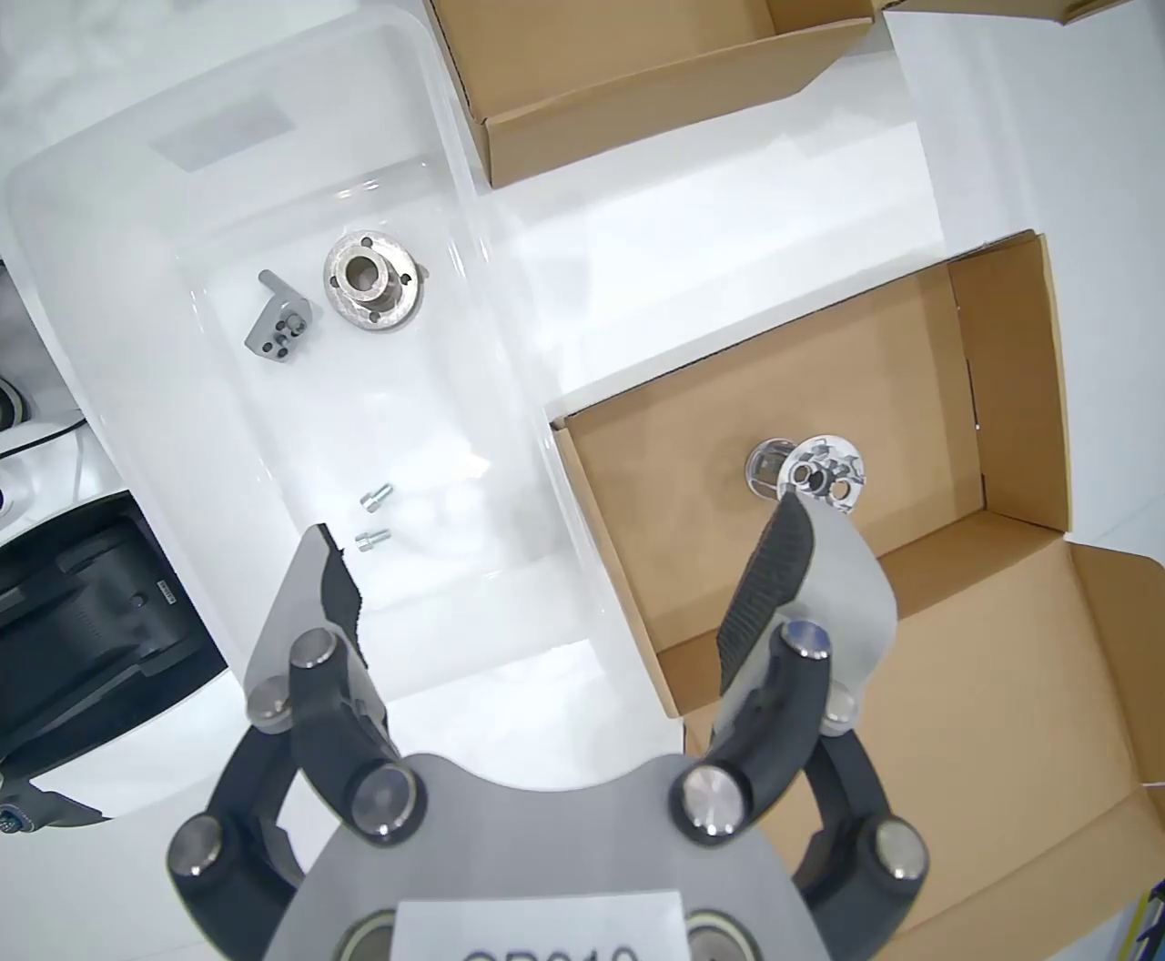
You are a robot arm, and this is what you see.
### how far between the tray located at column 110, row 274 and the darker grey bracket located at column 278, row 332
Around 0.12 m.

### 0.03 m wide hole, the dull grey hub pass or not
Reply YES or NO.
NO.

### The dull grey hub is how far from the camera?
Around 0.26 m.

